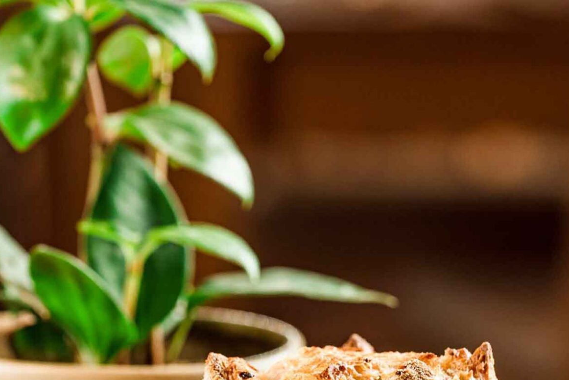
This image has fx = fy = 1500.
Query: What's the actual width across the plant stem at 161,163?
Result: 0.5 centimeters
Query: How far is the green leaf at 286,288 from the plant stem at 161,163?
Result: 8.7 centimeters
Query: Along the viewing direction, how far away is the plant stem at 161,163?
Result: 56.7 centimeters
Query: What is the distance between the camera and the green leaf at 286,288?
Result: 51.2 centimeters
